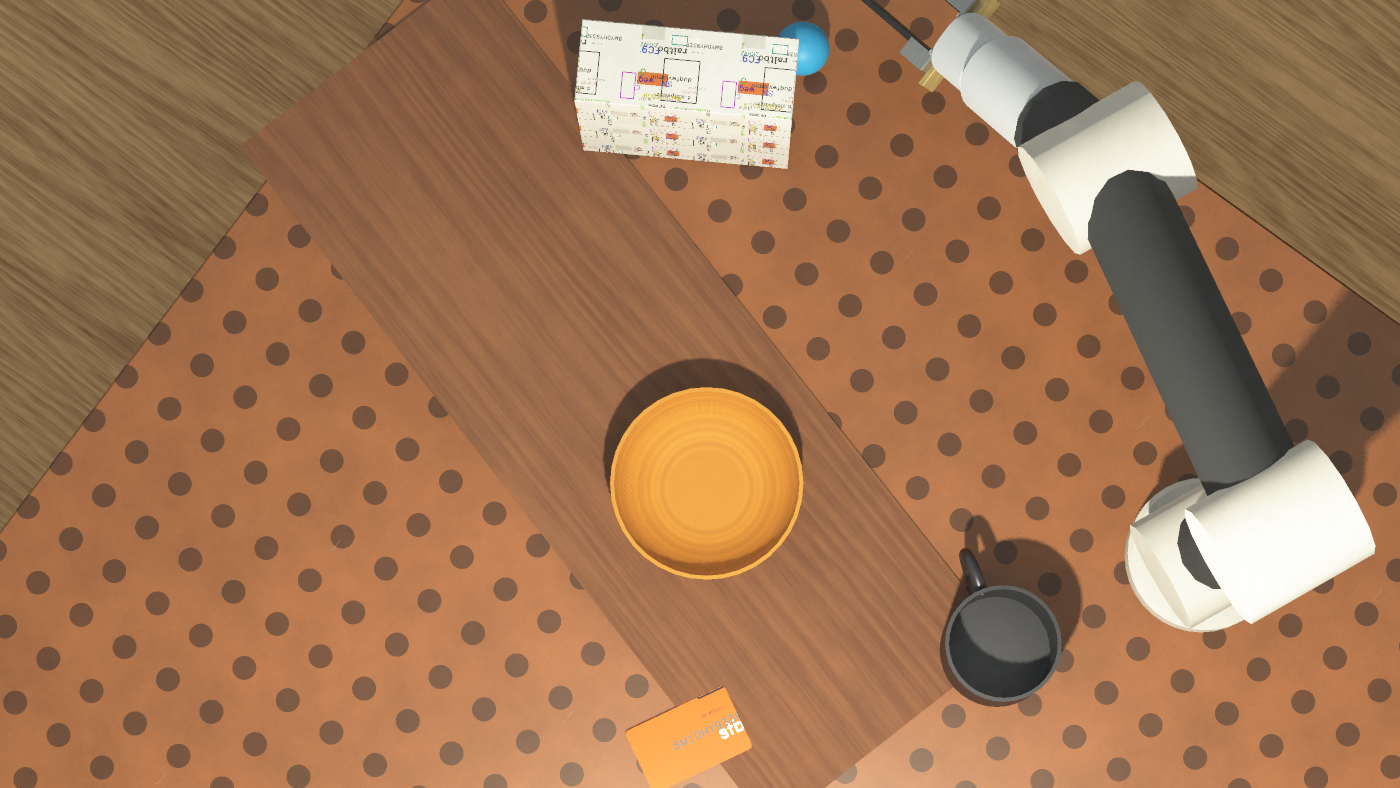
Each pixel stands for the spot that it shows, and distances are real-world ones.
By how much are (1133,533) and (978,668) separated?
18.0 cm

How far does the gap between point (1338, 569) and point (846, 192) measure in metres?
0.64

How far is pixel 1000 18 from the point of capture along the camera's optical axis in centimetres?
436.9

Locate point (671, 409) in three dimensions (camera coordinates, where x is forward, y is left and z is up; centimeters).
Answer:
(345.4, 2.2, -1.2)

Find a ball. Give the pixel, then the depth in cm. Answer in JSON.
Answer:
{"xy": [809, 46], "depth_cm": 347.4}

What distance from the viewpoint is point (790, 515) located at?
3436 millimetres

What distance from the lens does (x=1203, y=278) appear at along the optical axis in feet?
10.25

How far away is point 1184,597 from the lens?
3.31 metres

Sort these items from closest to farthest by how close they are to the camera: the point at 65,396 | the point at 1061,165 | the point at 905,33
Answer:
the point at 1061,165
the point at 905,33
the point at 65,396

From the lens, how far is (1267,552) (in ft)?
9.84

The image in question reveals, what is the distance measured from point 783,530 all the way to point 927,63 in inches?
15.12

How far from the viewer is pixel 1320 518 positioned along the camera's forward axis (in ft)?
9.84

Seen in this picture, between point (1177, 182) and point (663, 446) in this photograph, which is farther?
point (663, 446)

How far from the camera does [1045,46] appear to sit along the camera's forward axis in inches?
171.87

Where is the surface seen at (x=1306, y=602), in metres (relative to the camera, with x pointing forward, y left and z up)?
(3.463, -0.477, -0.164)

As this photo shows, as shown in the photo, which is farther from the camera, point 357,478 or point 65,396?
point 65,396

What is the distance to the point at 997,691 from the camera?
11.315 ft

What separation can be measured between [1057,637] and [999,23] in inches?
44.95

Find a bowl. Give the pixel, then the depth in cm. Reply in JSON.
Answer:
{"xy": [706, 483], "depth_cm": 346.9}
